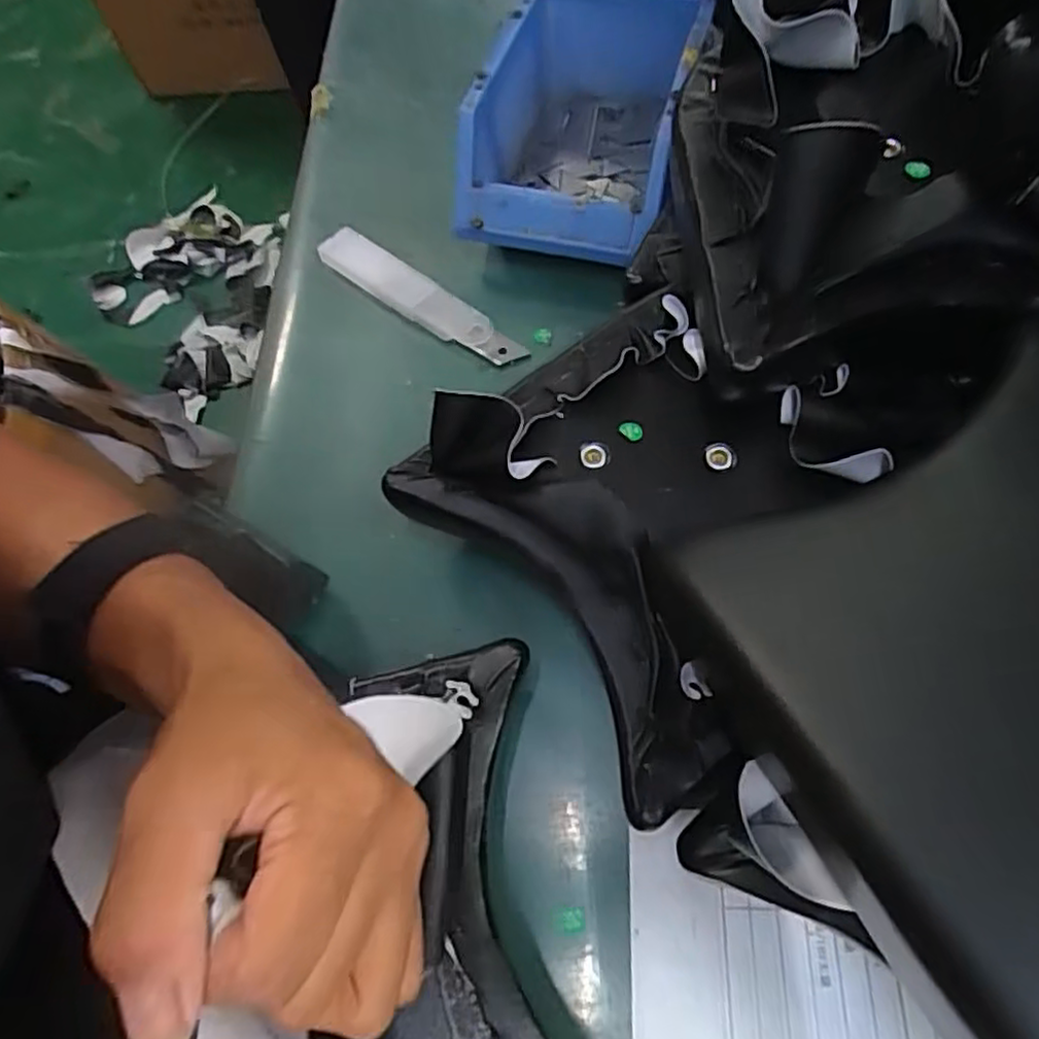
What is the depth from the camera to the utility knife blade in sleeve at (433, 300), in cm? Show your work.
Opposite edges: (326, 239), (518, 361)
Real span parallel to the image plane: about 13.4 cm
Span in the image = sqrt((518 - 326)^2 + (361 - 239)^2) = 227 px
Focal length: about 710 px
Distance from the camera = focal length * real span / span in the image = 710 * 13.4 / 227 = 41.9 cm
